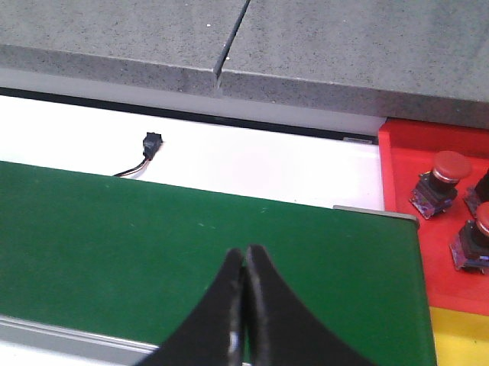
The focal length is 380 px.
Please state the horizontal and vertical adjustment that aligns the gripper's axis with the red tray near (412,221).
It's 15.1 centimetres right and 9.1 centimetres down in the gripper's frame.
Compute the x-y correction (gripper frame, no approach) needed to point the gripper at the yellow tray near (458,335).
Go 19.1 centimetres right and 18.6 centimetres down.
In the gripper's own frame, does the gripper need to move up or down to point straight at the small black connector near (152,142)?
You'd move down.
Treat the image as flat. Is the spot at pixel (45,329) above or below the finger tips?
In the image, the spot at pixel (45,329) is below the finger tips.
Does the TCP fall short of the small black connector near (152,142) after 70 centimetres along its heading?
No
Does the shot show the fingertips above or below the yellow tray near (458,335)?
The fingertips appear above the yellow tray near (458,335) in the shot.
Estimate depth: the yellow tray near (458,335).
I'd estimate 34.2 centimetres.
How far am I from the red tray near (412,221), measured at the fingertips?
I'd put it at 27.7 centimetres.
